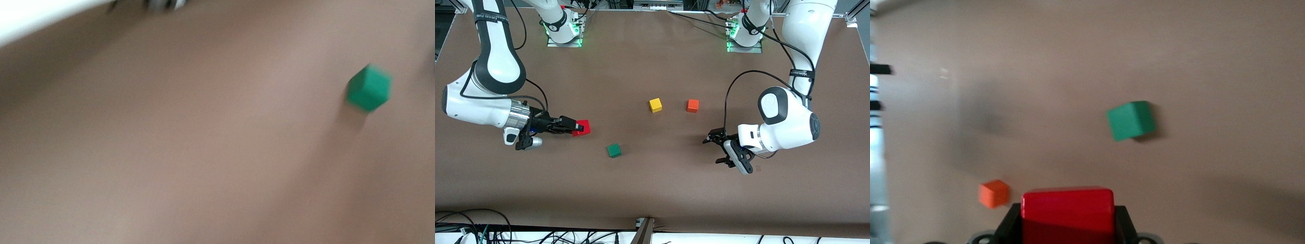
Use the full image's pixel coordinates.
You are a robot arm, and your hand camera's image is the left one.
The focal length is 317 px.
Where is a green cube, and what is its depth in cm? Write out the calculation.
Position in the image: (369, 87)
Edge pixels: (360, 107), (379, 70)
Apparent size = √((379 − 360)² + (107 − 70)²) = 42 px
Real size ≈ 6.6 cm
Depth = focal length × real size / apparent size = 317 × 6.6 / 42 = 49.8 cm
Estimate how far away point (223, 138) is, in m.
0.41
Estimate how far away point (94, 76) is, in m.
0.37
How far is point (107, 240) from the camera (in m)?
0.32
